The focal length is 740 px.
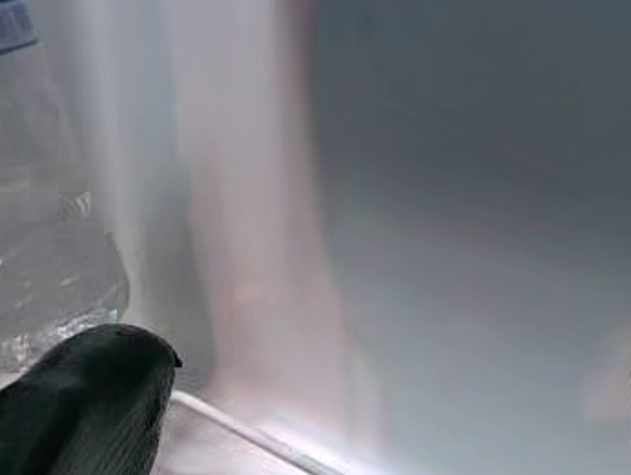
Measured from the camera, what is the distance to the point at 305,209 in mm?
285

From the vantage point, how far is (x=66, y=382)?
0.077m

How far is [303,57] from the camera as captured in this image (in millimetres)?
272

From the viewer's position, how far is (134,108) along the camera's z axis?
1.059 ft

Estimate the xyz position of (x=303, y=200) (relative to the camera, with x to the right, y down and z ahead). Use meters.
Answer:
(-0.005, -0.014, 0.285)

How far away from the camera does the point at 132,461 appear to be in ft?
0.287

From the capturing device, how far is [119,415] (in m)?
0.084

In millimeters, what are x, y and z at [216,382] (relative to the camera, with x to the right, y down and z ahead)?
(-44, 64, 325)

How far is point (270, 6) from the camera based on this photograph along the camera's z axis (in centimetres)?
27.5

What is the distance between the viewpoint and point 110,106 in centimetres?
32.5

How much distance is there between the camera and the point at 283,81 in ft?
0.916

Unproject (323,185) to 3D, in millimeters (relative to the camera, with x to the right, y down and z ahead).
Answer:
(3, -19, 277)
